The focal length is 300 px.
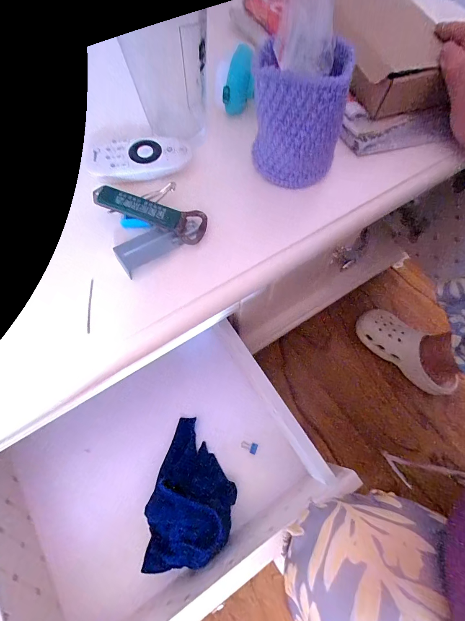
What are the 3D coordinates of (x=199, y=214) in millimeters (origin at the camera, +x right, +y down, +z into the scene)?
(-32, -93, 290)

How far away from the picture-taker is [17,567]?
0.38 metres

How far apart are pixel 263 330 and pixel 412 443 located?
1.355 ft

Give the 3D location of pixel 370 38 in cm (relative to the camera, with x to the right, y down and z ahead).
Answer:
(13.4, -26.5, 29.1)

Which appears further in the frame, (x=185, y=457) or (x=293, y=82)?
(x=185, y=457)

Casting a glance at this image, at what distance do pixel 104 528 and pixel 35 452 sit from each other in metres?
0.16

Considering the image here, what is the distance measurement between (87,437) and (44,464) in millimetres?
67

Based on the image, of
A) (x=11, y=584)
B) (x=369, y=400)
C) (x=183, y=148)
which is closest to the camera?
(x=183, y=148)

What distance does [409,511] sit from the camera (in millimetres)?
260

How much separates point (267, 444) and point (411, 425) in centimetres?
38.3

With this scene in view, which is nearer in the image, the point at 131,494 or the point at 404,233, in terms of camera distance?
the point at 131,494

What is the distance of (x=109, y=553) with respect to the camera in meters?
0.45

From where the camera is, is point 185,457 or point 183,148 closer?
point 183,148

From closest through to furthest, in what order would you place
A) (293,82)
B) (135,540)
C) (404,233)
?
1. (293,82)
2. (135,540)
3. (404,233)

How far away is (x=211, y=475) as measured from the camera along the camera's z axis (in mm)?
449

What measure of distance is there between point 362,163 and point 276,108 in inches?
5.49

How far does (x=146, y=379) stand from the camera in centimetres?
49.6

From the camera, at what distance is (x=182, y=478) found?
0.43 m

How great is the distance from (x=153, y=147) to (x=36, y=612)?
0.57 meters

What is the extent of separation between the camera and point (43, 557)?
0.42m

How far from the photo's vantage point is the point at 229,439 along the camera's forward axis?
48.3 cm

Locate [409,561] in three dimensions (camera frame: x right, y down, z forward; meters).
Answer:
(0.123, 0.174, 0.208)

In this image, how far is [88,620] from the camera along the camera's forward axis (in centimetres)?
40.4
